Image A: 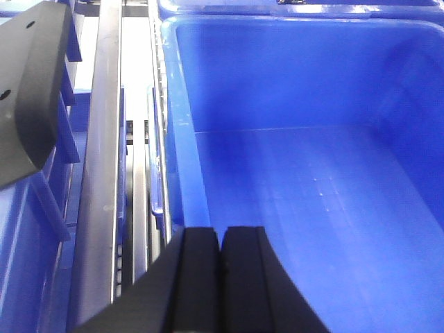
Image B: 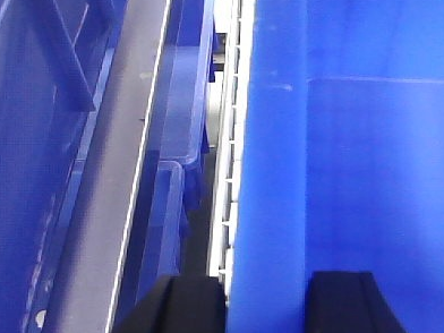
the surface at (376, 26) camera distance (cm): 29.6
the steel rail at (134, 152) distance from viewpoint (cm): 36.8
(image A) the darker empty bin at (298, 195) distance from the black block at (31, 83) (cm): 30.4
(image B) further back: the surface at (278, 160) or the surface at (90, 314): surface at (90, 314)
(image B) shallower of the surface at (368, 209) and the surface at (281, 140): surface at (281, 140)
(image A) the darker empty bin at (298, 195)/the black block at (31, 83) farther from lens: darker empty bin
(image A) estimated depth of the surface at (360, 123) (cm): 50.1
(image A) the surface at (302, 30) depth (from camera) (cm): 37.2
